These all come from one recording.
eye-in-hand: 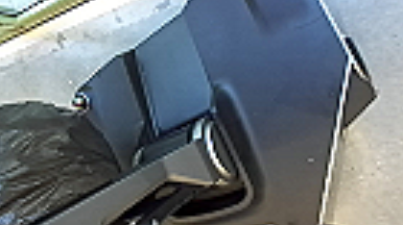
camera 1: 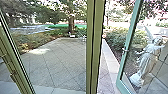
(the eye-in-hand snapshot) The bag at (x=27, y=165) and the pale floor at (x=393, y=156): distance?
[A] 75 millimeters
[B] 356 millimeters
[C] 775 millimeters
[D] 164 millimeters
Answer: C
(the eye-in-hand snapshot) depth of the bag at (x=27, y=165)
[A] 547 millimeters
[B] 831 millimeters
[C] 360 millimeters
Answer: C
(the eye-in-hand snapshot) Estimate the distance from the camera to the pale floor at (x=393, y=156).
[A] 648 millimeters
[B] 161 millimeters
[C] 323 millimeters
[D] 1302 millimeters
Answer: A
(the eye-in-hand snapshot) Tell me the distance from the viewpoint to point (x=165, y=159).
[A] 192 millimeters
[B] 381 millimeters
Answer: B
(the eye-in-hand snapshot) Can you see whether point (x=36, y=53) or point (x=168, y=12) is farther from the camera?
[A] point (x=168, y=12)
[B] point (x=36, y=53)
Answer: B
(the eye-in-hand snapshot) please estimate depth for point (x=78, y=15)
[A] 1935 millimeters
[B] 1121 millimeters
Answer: B
